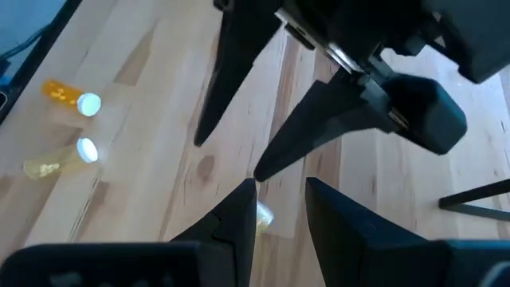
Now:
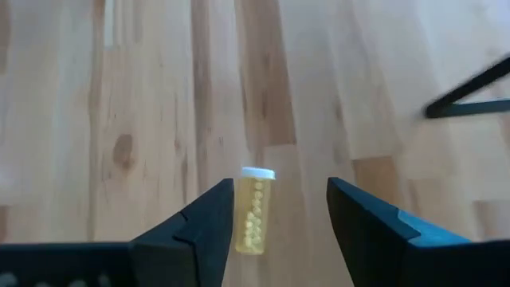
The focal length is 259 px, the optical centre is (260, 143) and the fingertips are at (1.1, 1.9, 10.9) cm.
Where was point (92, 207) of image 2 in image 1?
[172, 202]
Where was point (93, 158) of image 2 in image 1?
[182, 164]
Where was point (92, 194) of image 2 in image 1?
[174, 192]
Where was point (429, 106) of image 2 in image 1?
[443, 199]
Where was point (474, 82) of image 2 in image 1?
[480, 190]
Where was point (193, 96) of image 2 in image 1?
[267, 143]
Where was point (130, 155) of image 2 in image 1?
[210, 173]
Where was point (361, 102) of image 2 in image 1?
[391, 182]
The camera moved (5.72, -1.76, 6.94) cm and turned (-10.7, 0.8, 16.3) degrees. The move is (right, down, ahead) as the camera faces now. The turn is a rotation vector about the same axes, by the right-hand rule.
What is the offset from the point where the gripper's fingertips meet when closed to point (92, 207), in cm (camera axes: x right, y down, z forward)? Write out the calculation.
In image 1: (172, 202)
Lens distortion: small
Without the rotation = (172, 202) rotated by (10.7, -0.8, -16.3) degrees = (184, 175)
Parallax in x = 184 - 92 = 92 px
Pixels from centre = 184 - 260 = -76 px
Depth = (focal length * move right - pixels from centre * move ahead) / parallax = (259 * 5.72 - (-76) * 6.94) / 92 = (1481.48 - (-527.44)) / 92 = 2008.92 / 92 = 21.8 cm
Right of the camera: about -14.3 cm
Down from the camera: about 5.5 cm
Offset = (right, down, depth) - fingertips = (-14.3, 5.5, 21.8) - (1.1, 1.9, 10.9) = (-15.4, 3.6, 10.9) cm
Between the fingers? no
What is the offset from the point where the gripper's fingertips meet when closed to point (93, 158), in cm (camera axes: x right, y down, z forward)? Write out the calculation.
In image 1: (182, 164)
Lens distortion: small
Without the rotation = (182, 164) rotated by (10.7, -0.8, -16.3) degrees = (181, 138)
Parallax in x = 181 - 93 = 88 px
Pixels from centre = 181 - 260 = -79 px
Depth = (focal length * move right - pixels from centre * move ahead) / parallax = (259 * 5.72 - (-79) * 6.94) / 88 = (1481.48 - (-548.26)) / 88 = 2029.74 / 88 = 23.1 cm
Right of the camera = (x - centre x) * depth / focal length = (93 - 260) * 23.1 / 259 = -14.9 cm
Down from the camera = (y - centre y) * depth / focal length = (158 - 143) * 23.1 / 259 = 1.3 cm
Offset = (right, down, depth) - fingertips = (-14.9, 1.3, 23.1) - (1.1, 1.9, 10.9) = (-16.0, -0.6, 12.2) cm
Between the fingers? no
